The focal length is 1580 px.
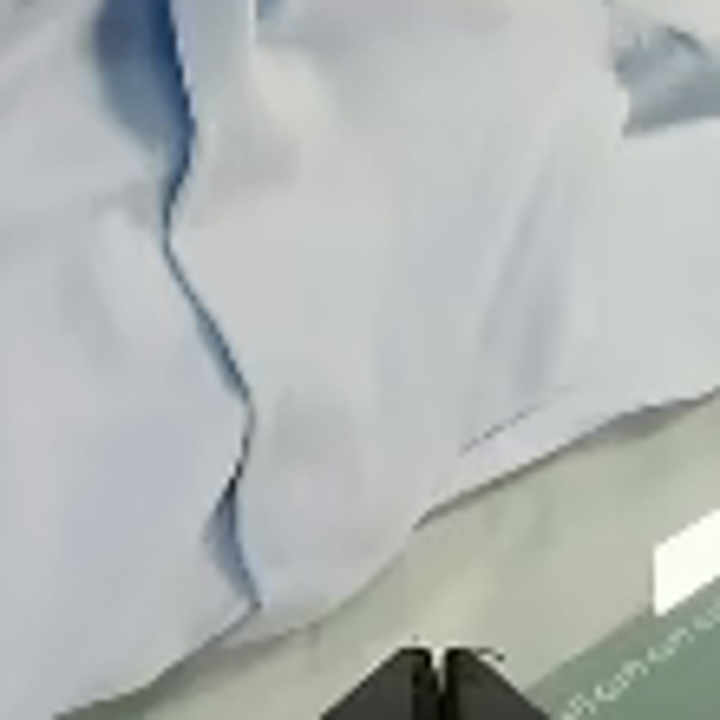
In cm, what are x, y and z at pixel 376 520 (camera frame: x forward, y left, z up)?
(39.2, -0.4, -4.0)

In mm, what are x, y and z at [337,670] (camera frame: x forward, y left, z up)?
(384, 6, -76)

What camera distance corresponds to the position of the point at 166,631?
0.334 meters

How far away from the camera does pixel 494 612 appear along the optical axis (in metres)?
0.441

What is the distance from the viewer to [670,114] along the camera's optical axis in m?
0.489

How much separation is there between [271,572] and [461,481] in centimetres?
7.9

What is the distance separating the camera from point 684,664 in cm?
54.4

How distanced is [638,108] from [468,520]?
0.135 meters

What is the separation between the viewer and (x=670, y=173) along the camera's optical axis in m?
0.499

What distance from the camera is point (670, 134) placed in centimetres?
49.5

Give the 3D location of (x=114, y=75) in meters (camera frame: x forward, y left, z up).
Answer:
(0.275, 0.042, 0.048)

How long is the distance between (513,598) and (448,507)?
0.155 feet

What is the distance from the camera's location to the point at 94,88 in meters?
0.275

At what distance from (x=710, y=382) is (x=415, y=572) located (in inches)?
6.74

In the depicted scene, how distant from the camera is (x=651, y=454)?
51.2 centimetres

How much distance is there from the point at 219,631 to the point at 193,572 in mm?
18

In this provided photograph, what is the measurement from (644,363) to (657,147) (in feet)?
0.223

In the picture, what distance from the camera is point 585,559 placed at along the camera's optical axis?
19.00 inches
